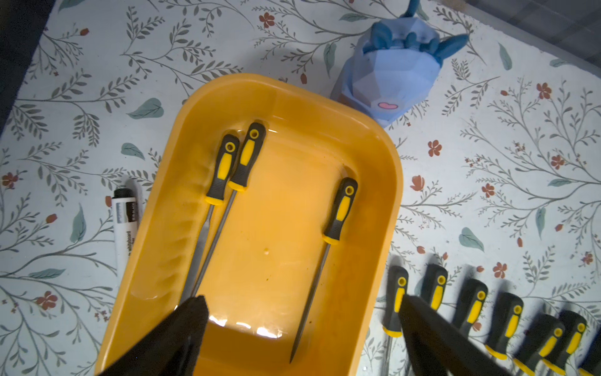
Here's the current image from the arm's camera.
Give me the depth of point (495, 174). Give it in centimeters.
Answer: Roughly 22.8 cm.
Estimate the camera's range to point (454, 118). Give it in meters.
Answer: Roughly 0.226 m.
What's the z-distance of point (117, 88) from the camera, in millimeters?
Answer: Roughly 198 mm.
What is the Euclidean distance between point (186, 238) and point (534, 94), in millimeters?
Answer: Just about 392 mm.
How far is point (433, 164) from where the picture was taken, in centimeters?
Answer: About 22.2 cm from the camera.
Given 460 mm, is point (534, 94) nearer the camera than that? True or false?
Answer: true
